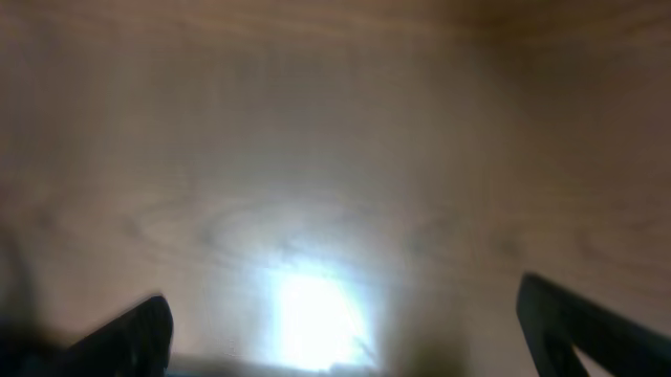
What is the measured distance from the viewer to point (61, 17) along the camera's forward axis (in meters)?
0.390

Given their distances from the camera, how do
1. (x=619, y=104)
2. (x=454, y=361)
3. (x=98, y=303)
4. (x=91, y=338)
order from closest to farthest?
(x=91, y=338) → (x=619, y=104) → (x=454, y=361) → (x=98, y=303)

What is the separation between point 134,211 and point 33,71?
0.204m

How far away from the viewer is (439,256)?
37.2 centimetres

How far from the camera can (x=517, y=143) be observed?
352mm

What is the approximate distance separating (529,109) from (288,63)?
0.257m

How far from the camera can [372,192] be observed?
0.373 m

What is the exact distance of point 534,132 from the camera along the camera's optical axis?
349 millimetres

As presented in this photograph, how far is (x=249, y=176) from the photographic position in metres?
0.386

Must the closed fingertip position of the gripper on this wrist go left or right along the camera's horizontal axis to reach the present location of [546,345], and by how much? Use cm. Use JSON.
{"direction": "right", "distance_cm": 5.2}

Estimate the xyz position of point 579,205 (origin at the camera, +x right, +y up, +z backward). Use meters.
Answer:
(0.257, -0.020, -0.351)

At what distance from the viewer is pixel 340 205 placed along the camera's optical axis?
37.8 centimetres

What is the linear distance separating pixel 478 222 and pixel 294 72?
256 millimetres

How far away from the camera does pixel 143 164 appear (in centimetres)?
39.8

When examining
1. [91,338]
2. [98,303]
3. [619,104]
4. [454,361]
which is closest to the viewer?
[91,338]

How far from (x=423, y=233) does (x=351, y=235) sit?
78 mm

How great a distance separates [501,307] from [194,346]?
1.192ft

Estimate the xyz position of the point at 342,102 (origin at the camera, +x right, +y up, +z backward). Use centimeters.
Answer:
(1.1, 9.2, -36.7)

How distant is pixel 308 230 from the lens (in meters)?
0.384

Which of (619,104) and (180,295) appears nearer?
(619,104)

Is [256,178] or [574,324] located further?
[256,178]

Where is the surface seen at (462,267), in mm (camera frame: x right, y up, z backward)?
(142, -88, -371)

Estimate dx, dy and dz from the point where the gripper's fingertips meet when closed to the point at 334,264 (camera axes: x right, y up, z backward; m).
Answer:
(0.003, -0.053, -0.291)

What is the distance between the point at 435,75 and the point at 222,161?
0.251 meters

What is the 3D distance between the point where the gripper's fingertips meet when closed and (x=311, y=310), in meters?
0.319

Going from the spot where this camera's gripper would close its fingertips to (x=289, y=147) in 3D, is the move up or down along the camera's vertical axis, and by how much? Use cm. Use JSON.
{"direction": "up", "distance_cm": 7.9}
